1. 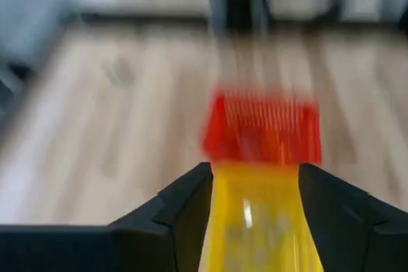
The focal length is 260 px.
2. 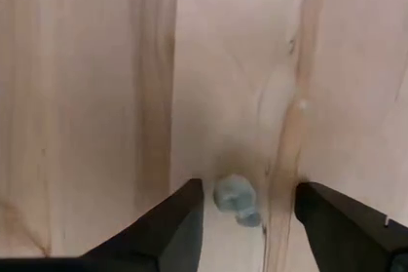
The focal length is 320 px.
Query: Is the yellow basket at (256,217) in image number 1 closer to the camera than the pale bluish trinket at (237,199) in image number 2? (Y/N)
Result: N
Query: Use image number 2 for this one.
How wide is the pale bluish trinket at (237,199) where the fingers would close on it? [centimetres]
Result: 1.3
